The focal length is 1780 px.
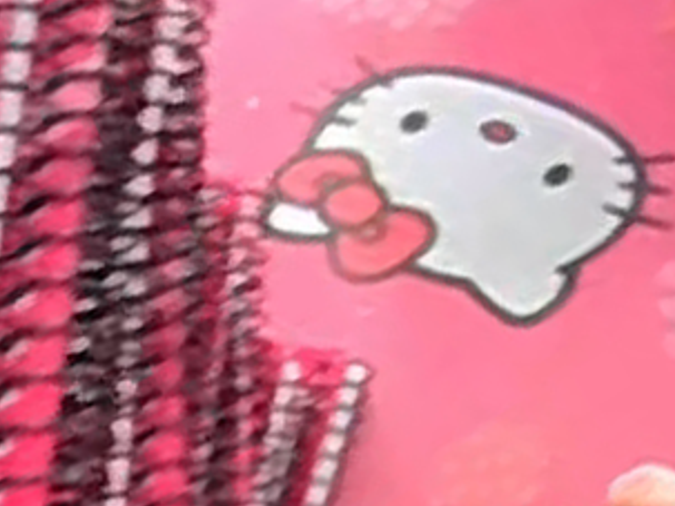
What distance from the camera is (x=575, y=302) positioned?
41.9 centimetres

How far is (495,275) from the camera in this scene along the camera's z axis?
16.73 inches

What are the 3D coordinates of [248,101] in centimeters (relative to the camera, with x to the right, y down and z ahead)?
(-2.3, -3.9, 46.6)

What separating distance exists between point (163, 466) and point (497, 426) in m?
0.143

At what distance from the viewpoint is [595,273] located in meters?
0.422

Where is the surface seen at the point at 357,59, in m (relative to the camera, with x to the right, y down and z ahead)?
(0.005, -0.051, 0.469)

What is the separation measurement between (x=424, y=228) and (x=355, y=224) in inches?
0.67

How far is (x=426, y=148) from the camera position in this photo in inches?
17.68

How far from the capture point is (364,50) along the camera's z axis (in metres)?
0.470

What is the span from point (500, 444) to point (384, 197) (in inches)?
2.97

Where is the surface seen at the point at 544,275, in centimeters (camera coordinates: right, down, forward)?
(4.9, 0.5, 42.3)

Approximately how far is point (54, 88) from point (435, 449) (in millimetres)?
195

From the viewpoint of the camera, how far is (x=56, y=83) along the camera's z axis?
0.730 feet

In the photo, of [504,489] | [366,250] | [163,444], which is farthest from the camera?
[366,250]

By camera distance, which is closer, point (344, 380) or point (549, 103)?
point (344, 380)

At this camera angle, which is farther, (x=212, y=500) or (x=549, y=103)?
(x=549, y=103)

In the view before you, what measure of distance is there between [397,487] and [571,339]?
55 mm

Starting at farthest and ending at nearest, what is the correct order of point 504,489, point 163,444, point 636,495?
point 504,489
point 636,495
point 163,444

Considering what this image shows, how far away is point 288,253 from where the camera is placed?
435 mm

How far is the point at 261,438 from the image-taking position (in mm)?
370

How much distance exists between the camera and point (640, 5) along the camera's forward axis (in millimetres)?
471

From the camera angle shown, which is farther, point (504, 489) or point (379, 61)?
point (379, 61)

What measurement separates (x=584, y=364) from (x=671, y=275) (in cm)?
3.2
